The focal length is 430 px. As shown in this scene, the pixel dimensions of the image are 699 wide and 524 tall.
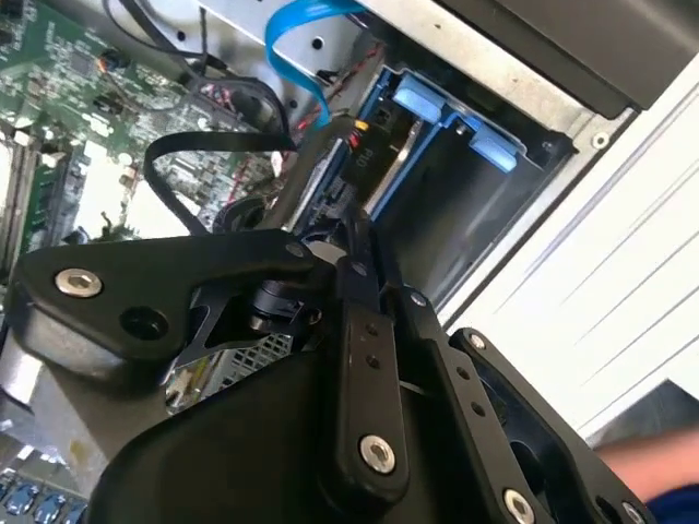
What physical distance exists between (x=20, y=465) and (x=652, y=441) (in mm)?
751

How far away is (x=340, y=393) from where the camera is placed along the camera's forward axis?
0.244 ft

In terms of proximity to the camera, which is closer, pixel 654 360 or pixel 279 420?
pixel 279 420

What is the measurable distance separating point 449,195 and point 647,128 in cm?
16.0

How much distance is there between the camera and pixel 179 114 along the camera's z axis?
0.936 ft

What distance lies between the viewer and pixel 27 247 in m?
0.333

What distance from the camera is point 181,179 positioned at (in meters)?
0.309

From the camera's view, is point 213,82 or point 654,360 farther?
point 654,360

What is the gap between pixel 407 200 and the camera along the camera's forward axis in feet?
1.009

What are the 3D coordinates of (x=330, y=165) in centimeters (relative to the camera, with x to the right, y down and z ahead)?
(-0.7, -3.6, 16.4)

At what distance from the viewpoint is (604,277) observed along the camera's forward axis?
34.3 centimetres

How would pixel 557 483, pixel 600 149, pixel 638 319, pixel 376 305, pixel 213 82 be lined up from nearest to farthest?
pixel 557 483 < pixel 376 305 < pixel 600 149 < pixel 213 82 < pixel 638 319

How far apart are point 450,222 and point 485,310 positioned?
181 millimetres

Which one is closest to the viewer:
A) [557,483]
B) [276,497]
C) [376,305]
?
[276,497]

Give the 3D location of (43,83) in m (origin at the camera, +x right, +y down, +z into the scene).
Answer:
(-0.204, -0.118, 0.286)

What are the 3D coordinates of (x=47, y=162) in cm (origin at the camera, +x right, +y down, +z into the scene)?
(-20.6, -6.7, 29.4)

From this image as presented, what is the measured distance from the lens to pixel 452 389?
0.085 m

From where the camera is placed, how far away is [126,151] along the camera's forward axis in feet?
0.993

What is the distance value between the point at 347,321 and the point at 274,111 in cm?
22.1

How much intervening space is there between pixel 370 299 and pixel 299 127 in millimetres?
201

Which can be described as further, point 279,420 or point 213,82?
point 213,82

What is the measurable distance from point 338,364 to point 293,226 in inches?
3.98

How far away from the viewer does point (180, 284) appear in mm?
84
